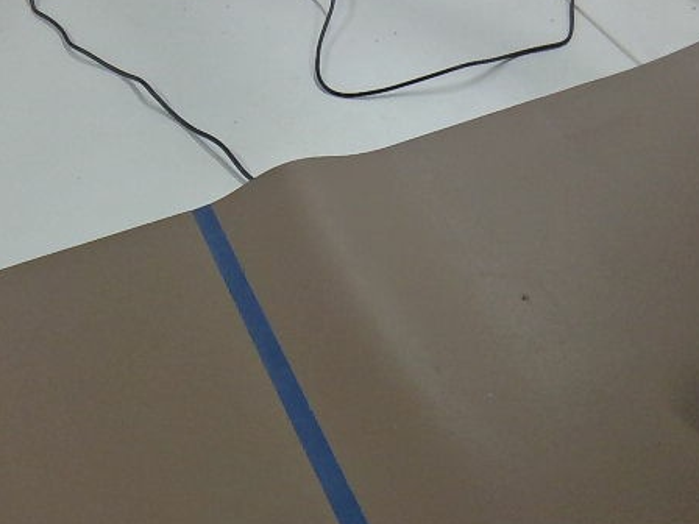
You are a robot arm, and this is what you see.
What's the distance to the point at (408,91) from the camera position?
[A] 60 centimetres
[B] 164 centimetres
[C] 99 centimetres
A
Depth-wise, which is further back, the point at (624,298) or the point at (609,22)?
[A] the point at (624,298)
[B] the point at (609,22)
B
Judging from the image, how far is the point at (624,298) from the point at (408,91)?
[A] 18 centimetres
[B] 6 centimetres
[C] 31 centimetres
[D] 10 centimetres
C
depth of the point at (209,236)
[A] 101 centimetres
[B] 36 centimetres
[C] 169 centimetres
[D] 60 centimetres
B
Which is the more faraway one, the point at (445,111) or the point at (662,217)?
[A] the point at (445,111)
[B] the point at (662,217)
A
